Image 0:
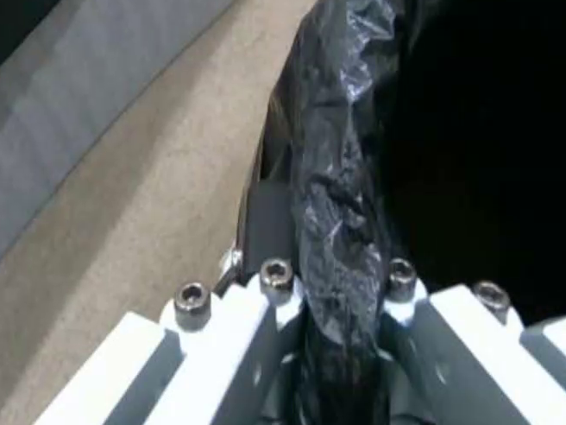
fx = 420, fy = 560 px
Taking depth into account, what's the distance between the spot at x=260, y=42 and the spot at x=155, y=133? 20.4 centimetres
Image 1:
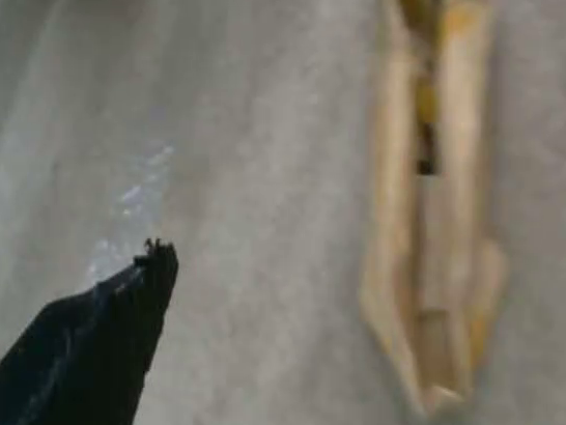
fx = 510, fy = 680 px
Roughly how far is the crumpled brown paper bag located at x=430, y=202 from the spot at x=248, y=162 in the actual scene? 13.3 centimetres
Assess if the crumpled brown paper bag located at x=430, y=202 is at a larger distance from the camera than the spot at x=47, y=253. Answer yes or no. no
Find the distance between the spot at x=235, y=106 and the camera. 35.5 centimetres
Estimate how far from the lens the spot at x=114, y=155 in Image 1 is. 39.1 centimetres
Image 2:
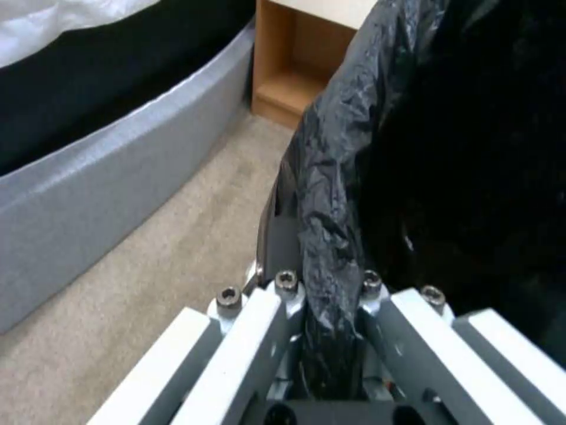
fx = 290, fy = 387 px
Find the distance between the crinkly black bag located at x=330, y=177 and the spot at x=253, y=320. 5.3 centimetres
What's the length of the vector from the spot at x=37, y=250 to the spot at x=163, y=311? 21.0 centimetres
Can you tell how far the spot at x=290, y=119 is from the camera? 92.6 centimetres
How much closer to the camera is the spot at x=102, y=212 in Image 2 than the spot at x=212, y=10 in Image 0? 13.9 centimetres
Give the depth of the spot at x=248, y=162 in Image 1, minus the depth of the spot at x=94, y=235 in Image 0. -18.8 centimetres
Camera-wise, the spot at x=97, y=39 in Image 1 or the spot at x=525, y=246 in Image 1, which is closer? the spot at x=525, y=246 in Image 1
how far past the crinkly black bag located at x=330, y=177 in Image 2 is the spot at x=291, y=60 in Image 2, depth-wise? 97.6 centimetres
